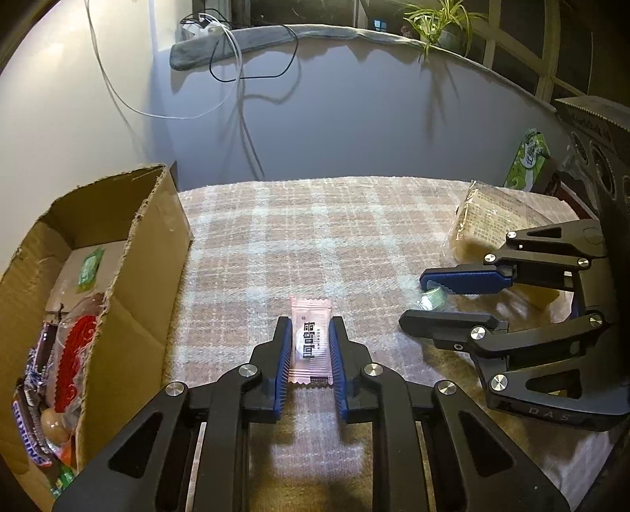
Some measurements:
Tell me how far into the scene the point at (x=350, y=266) sits, measured from the camera.
Answer:
159 millimeters
How much distance separates the camera from the point at (x=337, y=214)?
Answer:
193 millimeters
Could you estimate how far the point at (x=288, y=404) is from the camera?
Answer:
104 millimeters
